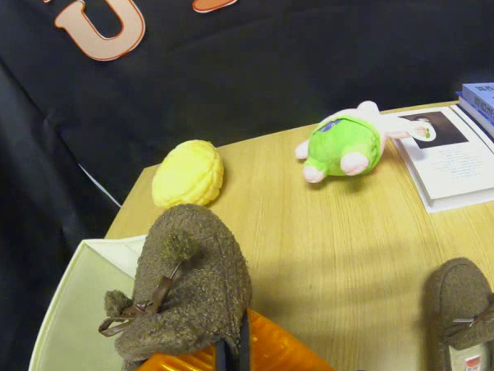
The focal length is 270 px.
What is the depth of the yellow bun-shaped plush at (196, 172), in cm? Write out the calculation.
True size ~ 13.6 cm
Edges: (154, 176), (223, 171)
Size in pixels = sqrt((223 - 154)**2 + (176 - 171)**2) = 69 px
Distance from the camera = focal length * true size / size in pixels = 270 * 13.6 / 69 = 53.2 cm
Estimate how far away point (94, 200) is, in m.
0.924
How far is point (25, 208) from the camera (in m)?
0.717
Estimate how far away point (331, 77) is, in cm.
56.1
